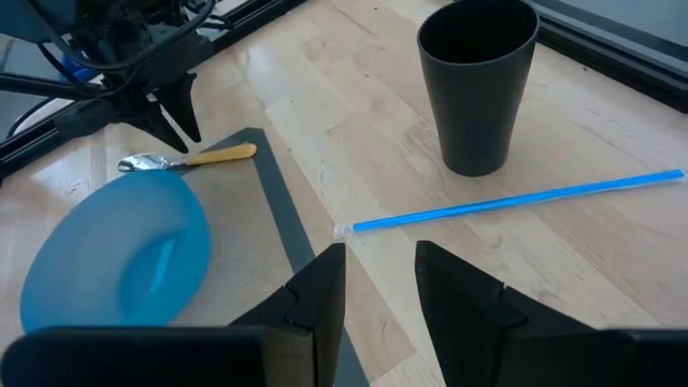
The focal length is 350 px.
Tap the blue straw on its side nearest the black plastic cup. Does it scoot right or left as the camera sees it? Right.
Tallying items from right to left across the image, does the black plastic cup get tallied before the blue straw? No.
